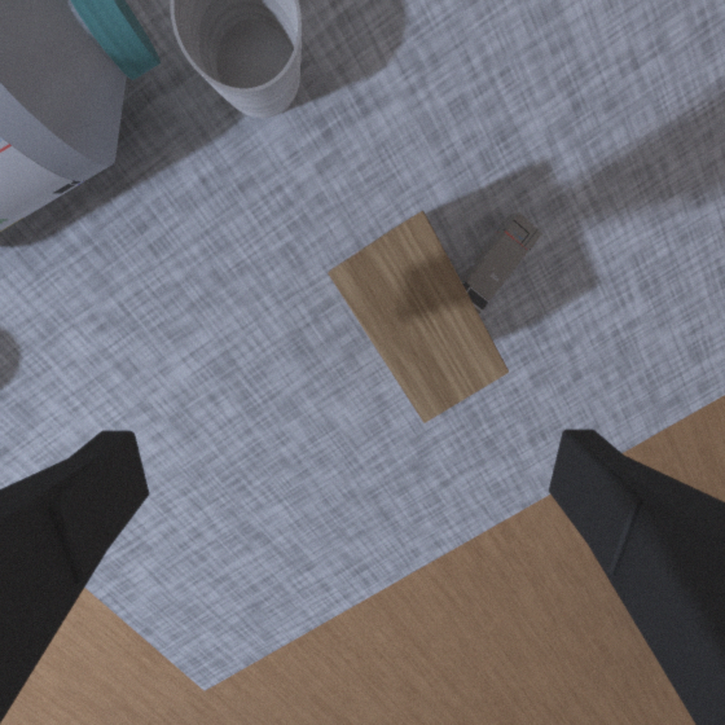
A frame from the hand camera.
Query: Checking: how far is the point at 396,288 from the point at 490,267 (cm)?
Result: 8
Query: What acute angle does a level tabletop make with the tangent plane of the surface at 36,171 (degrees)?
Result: 70
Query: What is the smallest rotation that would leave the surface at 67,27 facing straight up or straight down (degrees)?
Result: 40
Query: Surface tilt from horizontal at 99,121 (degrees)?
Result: 83
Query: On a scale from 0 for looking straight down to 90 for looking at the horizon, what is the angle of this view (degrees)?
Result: 16
